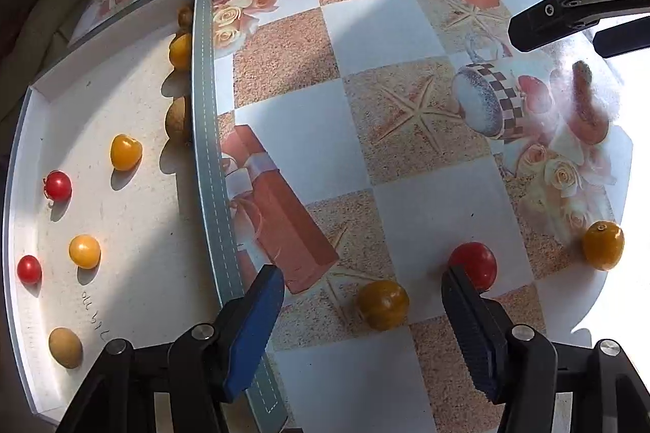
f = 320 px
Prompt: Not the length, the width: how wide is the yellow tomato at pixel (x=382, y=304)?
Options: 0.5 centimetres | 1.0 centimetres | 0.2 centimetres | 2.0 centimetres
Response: 2.0 centimetres

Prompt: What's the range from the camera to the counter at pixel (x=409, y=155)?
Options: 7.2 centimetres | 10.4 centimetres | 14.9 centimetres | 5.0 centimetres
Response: 14.9 centimetres

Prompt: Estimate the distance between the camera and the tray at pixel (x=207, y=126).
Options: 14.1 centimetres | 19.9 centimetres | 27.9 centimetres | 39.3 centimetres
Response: 14.1 centimetres

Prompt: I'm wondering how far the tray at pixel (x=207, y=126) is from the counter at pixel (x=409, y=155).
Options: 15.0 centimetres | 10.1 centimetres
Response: 10.1 centimetres

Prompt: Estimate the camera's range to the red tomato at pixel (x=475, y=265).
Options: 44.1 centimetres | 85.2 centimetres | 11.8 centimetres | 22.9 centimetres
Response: 11.8 centimetres

